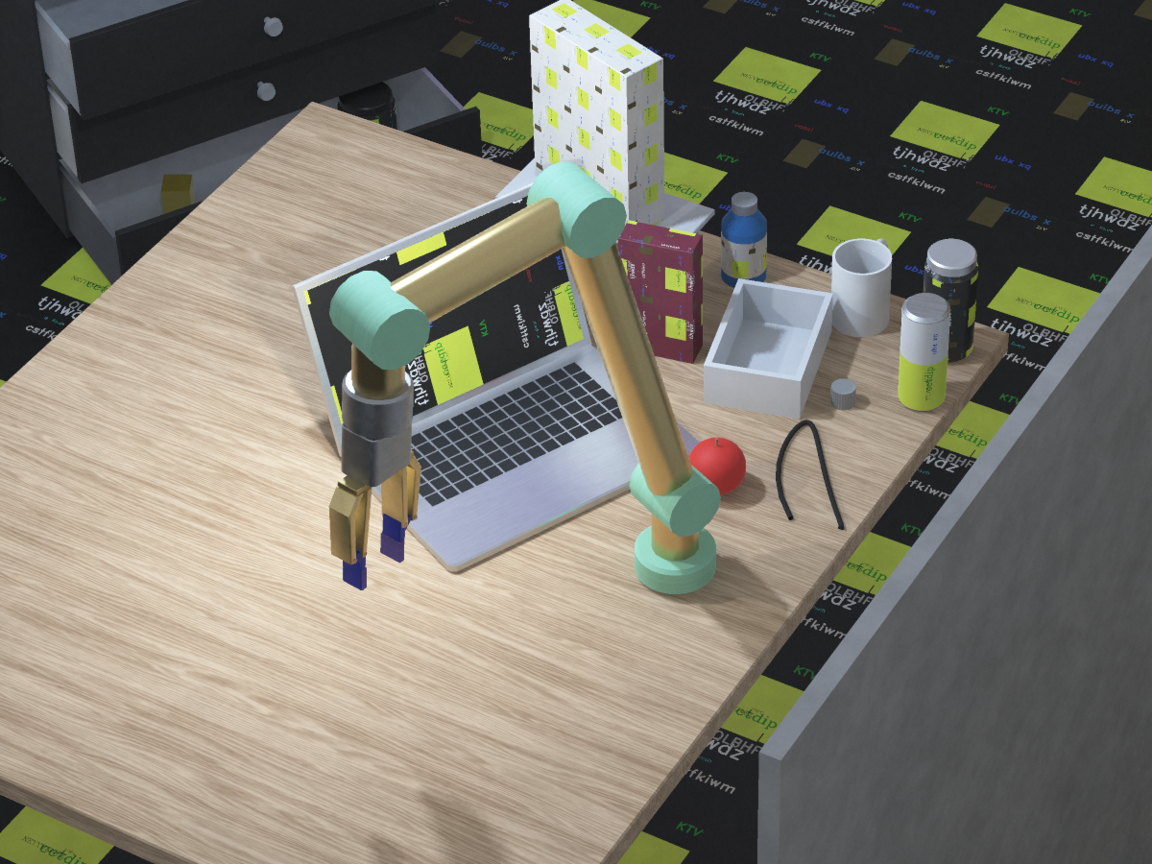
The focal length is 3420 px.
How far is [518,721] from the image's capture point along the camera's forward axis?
3.478 meters

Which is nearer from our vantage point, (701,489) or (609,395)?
(701,489)

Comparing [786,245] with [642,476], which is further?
[786,245]

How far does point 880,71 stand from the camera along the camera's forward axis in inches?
215.85

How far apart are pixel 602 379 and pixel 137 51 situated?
131.6 centimetres

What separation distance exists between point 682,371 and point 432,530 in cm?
38.9

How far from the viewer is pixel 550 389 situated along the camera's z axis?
385.4 cm

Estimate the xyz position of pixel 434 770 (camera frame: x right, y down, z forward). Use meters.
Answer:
(-0.142, 0.339, 3.429)

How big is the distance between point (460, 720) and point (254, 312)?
2.356 ft

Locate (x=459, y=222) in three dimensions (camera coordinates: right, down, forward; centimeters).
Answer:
(-12.9, -23.2, 378.9)

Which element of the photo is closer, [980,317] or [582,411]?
[582,411]

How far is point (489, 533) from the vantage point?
367.6 cm

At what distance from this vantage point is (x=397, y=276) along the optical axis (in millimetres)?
3763

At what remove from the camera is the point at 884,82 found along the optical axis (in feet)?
17.914

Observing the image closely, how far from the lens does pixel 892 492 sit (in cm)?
374.7

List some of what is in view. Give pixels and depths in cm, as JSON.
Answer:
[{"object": "bottle", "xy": [743, 241], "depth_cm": 395.8}, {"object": "bin", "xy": [768, 348], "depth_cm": 391.5}]

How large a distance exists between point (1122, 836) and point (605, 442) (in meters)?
0.763

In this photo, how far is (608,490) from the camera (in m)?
3.724
